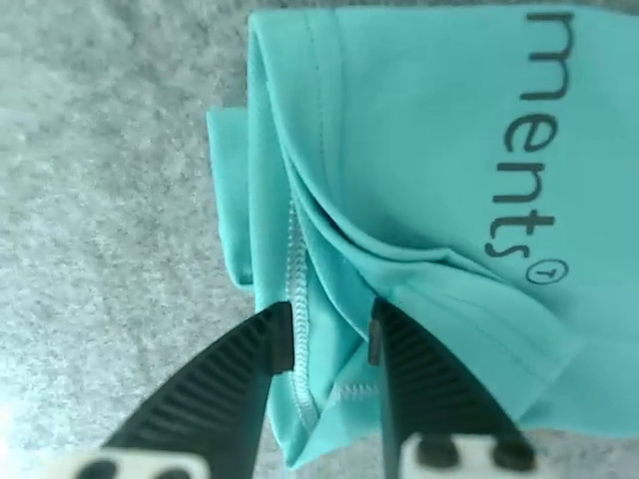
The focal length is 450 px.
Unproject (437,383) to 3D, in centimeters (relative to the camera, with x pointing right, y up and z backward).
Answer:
(2.5, -3.0, -9.5)

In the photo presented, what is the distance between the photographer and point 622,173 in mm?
114

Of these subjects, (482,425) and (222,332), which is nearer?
(482,425)

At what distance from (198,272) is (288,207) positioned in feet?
0.19

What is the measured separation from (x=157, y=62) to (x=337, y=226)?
70 millimetres

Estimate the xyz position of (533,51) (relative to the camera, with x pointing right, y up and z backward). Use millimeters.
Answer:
(49, 43, -103)

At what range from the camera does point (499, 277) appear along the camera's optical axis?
12.5 centimetres

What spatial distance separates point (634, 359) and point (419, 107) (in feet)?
0.34

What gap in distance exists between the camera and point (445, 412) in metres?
0.09

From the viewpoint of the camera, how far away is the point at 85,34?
123 millimetres

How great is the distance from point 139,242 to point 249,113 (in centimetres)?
6.9

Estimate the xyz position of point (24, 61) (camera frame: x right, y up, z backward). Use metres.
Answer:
(-0.082, 0.050, -0.126)

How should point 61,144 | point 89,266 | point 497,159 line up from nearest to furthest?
point 497,159, point 61,144, point 89,266

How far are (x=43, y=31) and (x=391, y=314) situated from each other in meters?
0.12

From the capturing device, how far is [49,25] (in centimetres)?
12.2

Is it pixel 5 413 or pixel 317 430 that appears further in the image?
pixel 5 413

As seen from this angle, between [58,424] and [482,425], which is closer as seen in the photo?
[482,425]

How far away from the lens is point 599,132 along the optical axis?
110mm

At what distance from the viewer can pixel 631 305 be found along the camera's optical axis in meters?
0.13

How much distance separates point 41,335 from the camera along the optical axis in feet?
0.56

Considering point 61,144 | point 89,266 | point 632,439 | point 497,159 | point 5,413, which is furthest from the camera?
point 632,439

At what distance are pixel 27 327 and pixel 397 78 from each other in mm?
160

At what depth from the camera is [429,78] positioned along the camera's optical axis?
0.10 m
